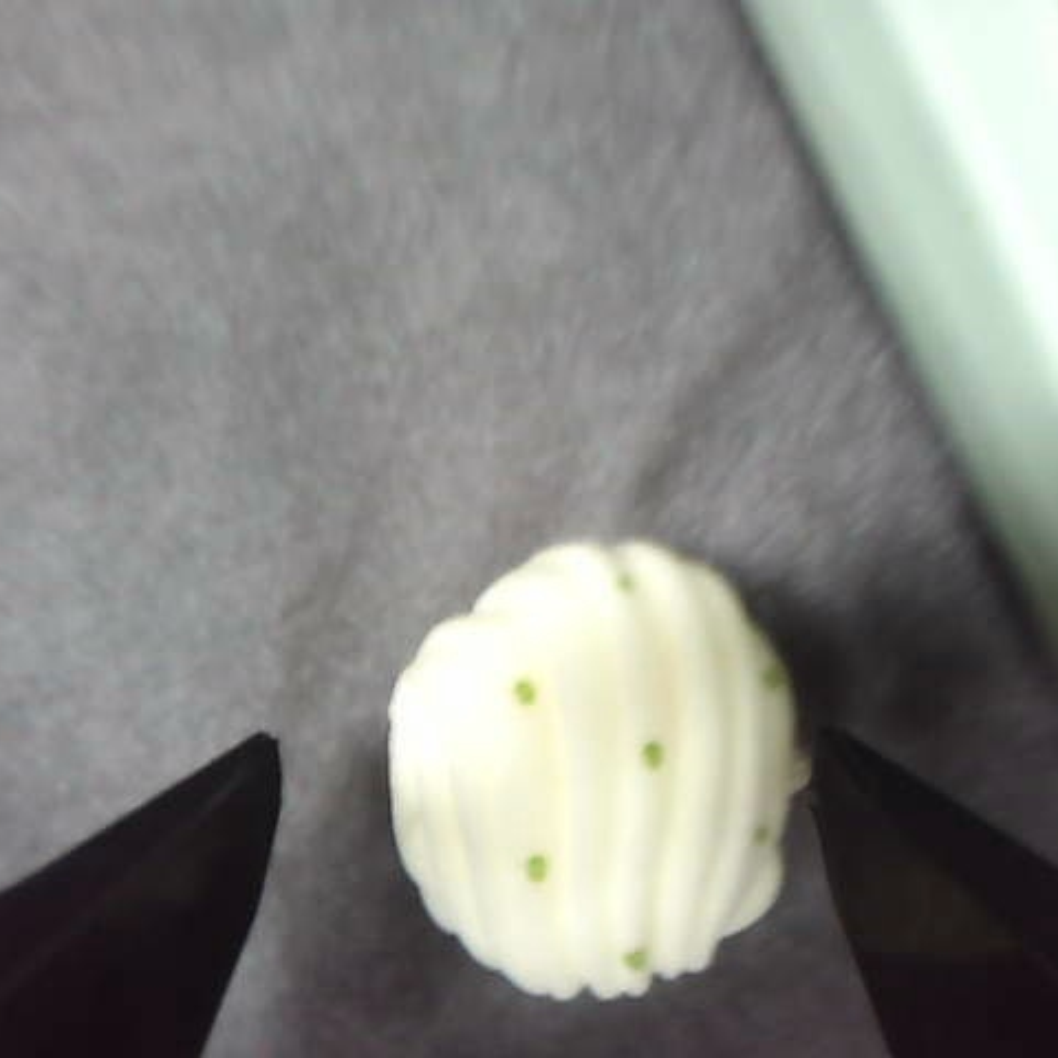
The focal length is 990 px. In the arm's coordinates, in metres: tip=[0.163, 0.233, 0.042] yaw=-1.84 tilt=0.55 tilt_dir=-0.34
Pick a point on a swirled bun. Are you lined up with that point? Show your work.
Swirled bun: at (591, 761)
Spot straight below the gripper: (554, 764)
Error right in the picture ≈ 0.004 m
Error up in the picture ≈ 0.001 m
Picture right, in the arm's axes = (cos(yaw), sin(yaw)) = (cos(-1.84), sin(-1.84)) = (-0.266, -0.964)
Picture up, in the arm's axes = (-sin(yaw), cos(yaw)) = (0.964, -0.266)
Move = error right × picture right + error up × picture up = 0.004 × (-0.266, -0.964) + 0.001 × (0.964, -0.266) = (0.000, -0.004) m
New position = tip + move = (0.163, 0.233) + (0.000, -0.004) = (0.163, 0.229) m
Distance to move = √(0.000² + (-0.004)²) = 0.004 m
Lined up (within 0.02 m)? 0.004 < 0.02, so yes
